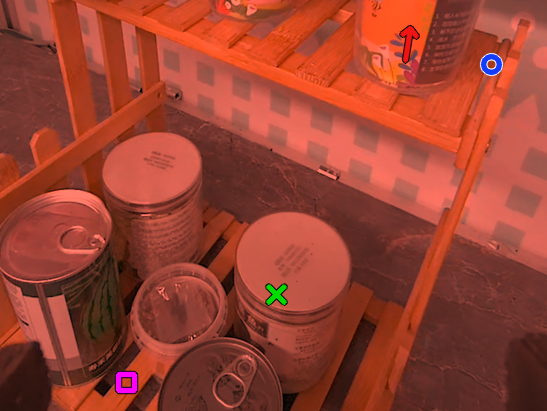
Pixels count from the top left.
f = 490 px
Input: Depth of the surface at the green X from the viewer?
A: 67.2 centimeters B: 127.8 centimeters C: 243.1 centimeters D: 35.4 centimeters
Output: D
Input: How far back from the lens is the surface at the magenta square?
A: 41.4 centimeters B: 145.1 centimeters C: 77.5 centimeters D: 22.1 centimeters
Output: A
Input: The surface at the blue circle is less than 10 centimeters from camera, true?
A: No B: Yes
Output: A
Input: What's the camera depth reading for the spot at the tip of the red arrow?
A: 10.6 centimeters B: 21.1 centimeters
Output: B
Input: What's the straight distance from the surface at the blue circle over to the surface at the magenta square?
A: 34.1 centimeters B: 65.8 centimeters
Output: A
